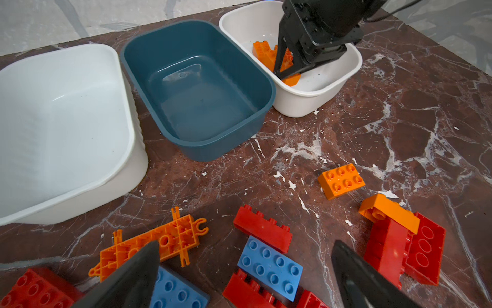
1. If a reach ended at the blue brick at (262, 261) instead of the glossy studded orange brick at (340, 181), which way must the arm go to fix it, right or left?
Right
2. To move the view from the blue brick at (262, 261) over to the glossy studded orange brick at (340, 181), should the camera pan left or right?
Right
